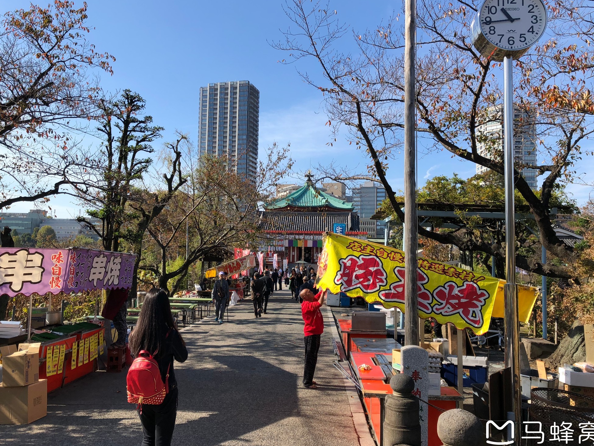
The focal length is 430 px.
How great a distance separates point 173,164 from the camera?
1643 centimetres

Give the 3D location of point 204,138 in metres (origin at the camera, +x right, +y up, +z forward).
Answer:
(-14.04, 12.78, 64.39)

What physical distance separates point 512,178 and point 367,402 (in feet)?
12.2

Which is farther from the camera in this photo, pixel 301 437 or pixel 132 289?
pixel 132 289

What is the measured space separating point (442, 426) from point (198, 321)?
13.5 meters

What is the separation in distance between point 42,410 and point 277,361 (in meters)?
4.67

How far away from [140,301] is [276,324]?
6619 mm

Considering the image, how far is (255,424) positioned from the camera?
568 cm

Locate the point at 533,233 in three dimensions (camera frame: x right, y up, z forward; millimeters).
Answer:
(6470, -287, 11769)

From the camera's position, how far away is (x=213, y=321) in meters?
15.4

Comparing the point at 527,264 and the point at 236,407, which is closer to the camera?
the point at 236,407

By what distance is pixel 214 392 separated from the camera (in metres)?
7.02

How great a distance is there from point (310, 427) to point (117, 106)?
9.57 m

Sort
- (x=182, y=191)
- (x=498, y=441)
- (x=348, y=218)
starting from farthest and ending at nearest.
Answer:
(x=348, y=218) > (x=182, y=191) > (x=498, y=441)

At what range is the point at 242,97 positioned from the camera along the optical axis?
6535 centimetres

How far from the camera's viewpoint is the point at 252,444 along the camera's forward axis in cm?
504

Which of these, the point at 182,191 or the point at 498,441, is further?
the point at 182,191

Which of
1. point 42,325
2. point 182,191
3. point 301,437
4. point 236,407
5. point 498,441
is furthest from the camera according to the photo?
point 182,191

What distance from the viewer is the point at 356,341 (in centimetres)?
854

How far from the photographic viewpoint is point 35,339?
669 centimetres

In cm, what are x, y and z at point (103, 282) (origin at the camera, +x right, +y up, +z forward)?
(-346, -107, 762)

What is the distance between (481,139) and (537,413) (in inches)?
268

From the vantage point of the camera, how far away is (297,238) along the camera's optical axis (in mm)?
39732
